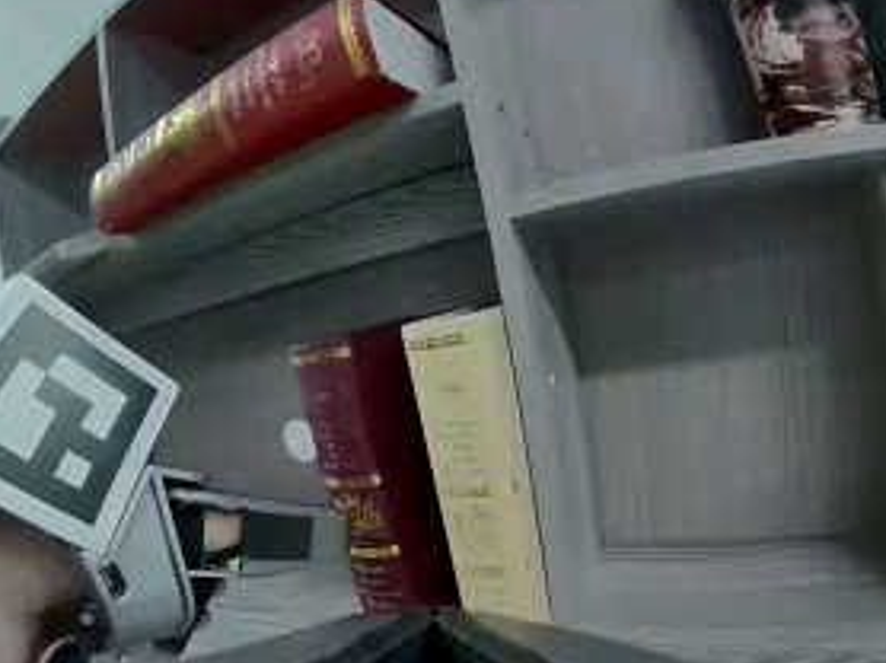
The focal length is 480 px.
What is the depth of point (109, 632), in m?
0.115
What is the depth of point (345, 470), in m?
0.275
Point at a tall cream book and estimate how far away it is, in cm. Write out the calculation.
Position in the image: (463, 374)
Edges: (436, 477), (527, 462)
Apparent size = sqrt((527 - 436)**2 + (477 - 462)**2) = 92 px
Physical size ~ 4.7 cm
Depth = focal length * physical size / apparent size = 480 * 4.7 / 92 = 24.5 cm
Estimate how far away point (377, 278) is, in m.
0.415
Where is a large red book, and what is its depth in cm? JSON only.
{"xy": [348, 62], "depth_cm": 19.9}
